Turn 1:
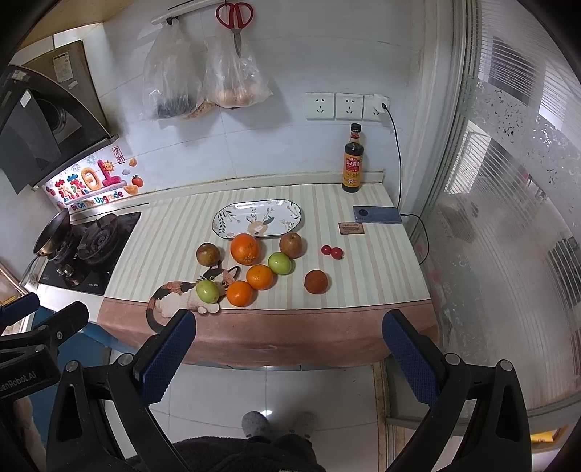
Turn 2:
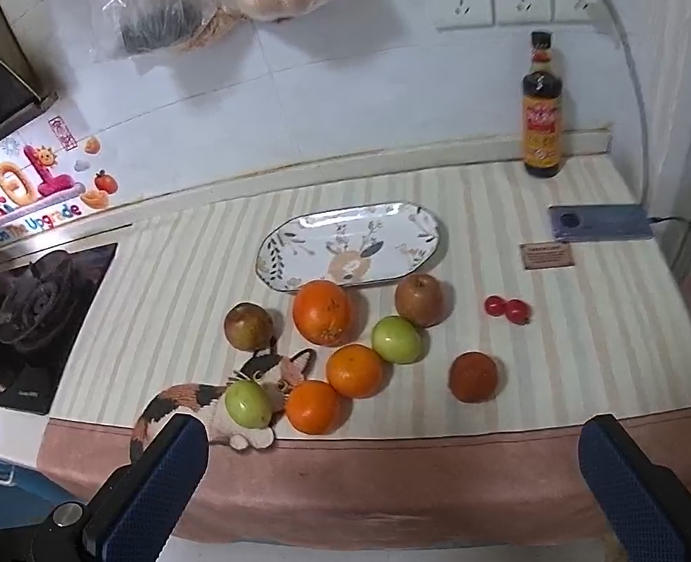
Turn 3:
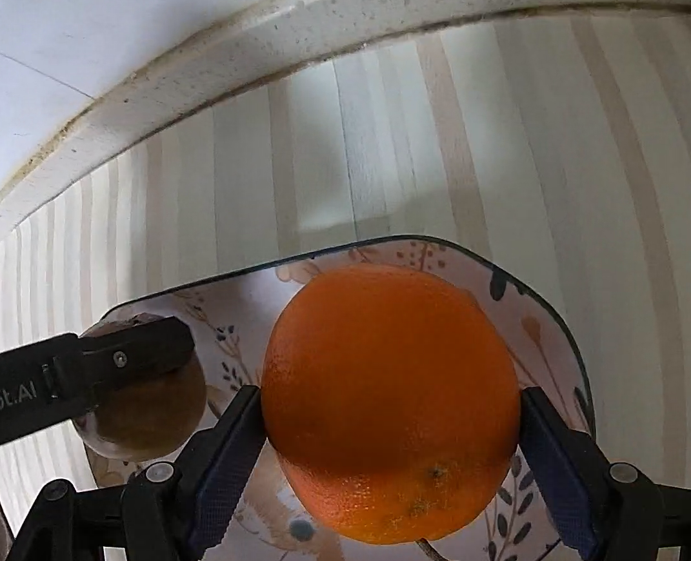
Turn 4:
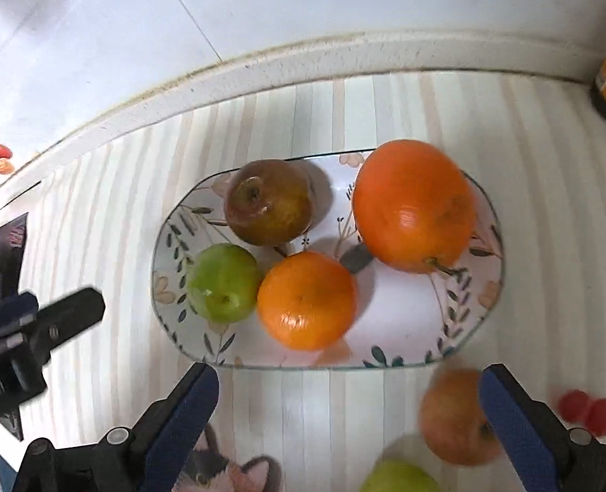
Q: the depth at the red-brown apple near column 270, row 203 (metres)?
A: Approximately 0.210 m.
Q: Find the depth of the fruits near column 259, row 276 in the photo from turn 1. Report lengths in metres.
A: Approximately 0.522 m.
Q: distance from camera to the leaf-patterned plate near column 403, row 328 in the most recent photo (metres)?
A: Approximately 0.212 m.
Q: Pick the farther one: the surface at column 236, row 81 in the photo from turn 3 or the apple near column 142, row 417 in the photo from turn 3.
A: The surface at column 236, row 81 in the photo from turn 3.
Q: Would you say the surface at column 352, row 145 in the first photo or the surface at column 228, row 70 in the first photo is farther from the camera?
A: The surface at column 352, row 145 in the first photo.
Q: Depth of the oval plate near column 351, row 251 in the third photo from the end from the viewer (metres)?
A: Approximately 0.669 m.
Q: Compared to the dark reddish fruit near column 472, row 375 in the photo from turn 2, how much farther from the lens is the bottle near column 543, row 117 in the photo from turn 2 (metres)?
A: Approximately 0.140 m.
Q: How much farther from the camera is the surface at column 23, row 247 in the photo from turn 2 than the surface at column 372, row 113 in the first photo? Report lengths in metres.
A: 0.435 m.
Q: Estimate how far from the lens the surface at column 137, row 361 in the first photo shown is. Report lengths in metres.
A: Approximately 0.066 m.
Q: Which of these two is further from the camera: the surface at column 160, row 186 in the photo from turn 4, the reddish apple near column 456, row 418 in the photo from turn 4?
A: The surface at column 160, row 186 in the photo from turn 4.
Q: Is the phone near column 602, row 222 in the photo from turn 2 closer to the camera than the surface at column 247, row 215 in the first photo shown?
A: Yep.
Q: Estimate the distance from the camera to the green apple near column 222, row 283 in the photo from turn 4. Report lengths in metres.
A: Approximately 0.215 m.
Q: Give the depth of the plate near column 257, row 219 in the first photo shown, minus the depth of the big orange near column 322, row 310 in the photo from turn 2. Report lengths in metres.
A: 0.160 m.
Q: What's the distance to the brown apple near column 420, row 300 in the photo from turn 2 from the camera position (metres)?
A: Approximately 0.520 m.
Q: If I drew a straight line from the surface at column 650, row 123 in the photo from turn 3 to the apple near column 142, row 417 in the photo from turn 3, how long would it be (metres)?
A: Approximately 0.251 m.
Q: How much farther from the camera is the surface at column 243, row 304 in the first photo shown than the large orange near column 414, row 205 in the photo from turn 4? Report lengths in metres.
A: 0.342 m.
